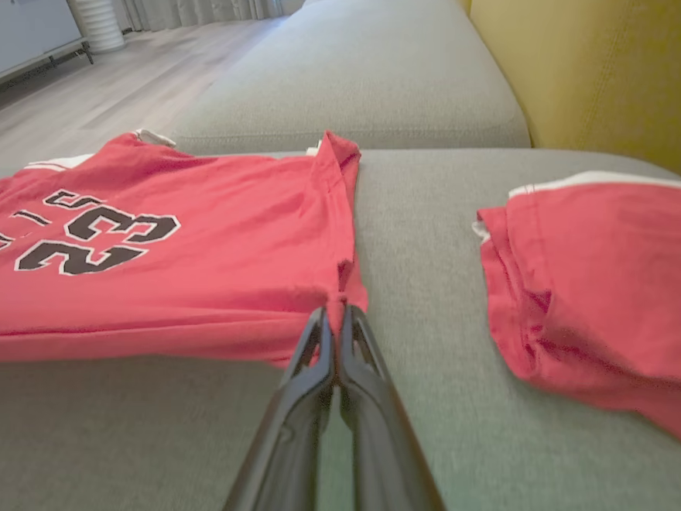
How far does the camera sit from the surface at [641, 90]? The estimated depth of the surface at [641, 90] from the camera is 41.8 centimetres.
How far does the camera sit from the surface at [634, 420]? The estimated depth of the surface at [634, 420] from the camera is 16.3 centimetres.
How far does the camera sit from the surface at [390, 104]? The estimated depth of the surface at [390, 104] from the camera is 54.6 centimetres.
How far does the camera sit from the surface at [239, 289]? The estimated depth of the surface at [239, 289] from the camera is 19.2 centimetres.
